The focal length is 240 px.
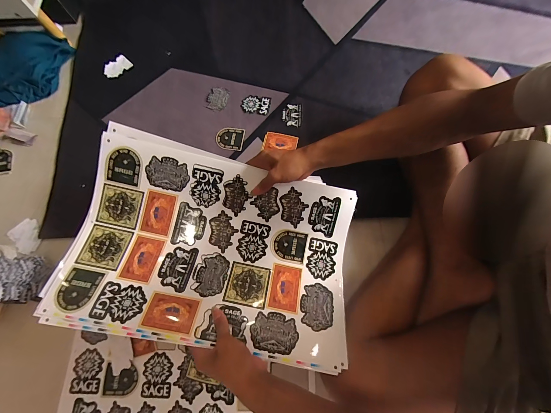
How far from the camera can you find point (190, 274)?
425mm

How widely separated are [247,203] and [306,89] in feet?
1.160

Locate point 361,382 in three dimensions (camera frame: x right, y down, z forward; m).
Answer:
(0.129, 0.263, 0.356)

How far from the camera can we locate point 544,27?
63.6cm

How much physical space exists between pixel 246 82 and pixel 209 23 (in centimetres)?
18.6

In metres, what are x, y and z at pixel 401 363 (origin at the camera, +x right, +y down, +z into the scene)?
(0.193, 0.241, 0.365)

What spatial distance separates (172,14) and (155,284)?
0.684 meters

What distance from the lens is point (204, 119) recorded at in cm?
61.1

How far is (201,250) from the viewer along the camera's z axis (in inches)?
17.64

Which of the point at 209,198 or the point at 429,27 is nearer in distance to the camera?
the point at 209,198

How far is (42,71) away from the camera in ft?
2.041

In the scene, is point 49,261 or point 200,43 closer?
point 49,261

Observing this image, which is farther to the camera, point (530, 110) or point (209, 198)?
point (209, 198)

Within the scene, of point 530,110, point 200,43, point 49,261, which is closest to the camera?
point 530,110

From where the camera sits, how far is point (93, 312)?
37.3cm

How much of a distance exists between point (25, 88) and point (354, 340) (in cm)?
96.7

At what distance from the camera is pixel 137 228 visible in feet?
1.455

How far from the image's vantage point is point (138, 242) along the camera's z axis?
439mm

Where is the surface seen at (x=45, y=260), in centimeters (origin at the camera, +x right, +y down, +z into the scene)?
(-48.4, 11.3, 50.0)

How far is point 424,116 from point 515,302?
317 mm

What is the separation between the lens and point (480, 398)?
1.097 feet

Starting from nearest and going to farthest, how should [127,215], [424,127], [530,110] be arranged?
[530,110]
[424,127]
[127,215]

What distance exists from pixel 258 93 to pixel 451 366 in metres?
0.671
